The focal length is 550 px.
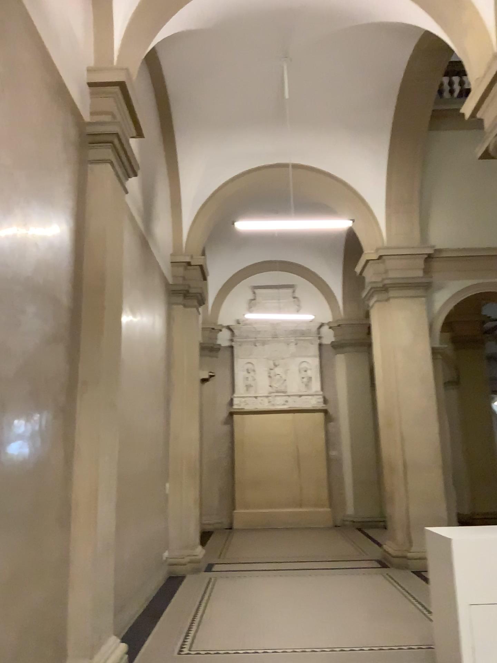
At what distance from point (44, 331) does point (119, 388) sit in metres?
1.11

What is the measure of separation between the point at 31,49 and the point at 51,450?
8.10 feet

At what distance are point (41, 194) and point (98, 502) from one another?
7.07ft

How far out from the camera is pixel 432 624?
421 centimetres

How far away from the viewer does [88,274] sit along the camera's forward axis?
13.7 feet

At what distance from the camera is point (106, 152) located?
4.54 meters

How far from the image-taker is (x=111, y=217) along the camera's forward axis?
14.6ft

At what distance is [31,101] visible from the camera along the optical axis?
3307 millimetres

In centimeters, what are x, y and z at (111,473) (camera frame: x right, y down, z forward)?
(-102, 106, 407)

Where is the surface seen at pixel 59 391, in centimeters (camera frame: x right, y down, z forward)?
(-125, 40, 364)

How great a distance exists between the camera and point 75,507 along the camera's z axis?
3787 mm

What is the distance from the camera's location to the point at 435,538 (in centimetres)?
405

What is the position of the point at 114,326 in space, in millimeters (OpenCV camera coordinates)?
(-1051, -26, 4289)

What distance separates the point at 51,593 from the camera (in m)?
3.43

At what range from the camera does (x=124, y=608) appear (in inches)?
179
